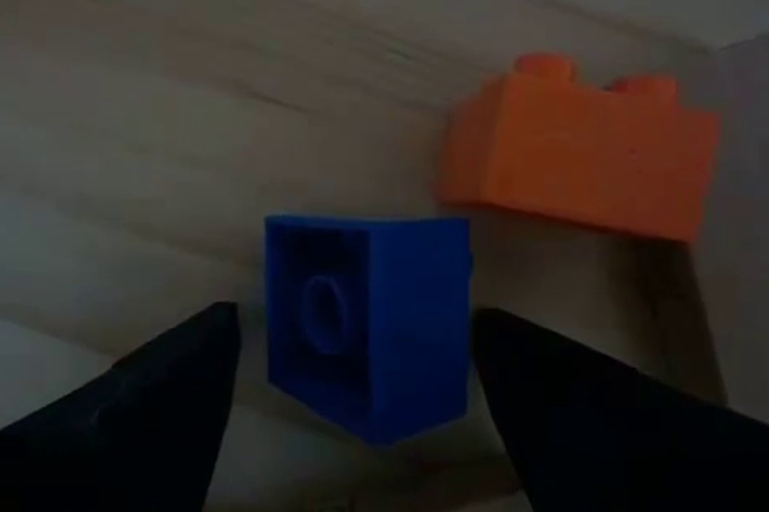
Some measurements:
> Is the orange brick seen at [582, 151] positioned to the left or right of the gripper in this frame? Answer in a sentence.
For alignment with the orange brick seen at [582, 151], the direction of travel is right.
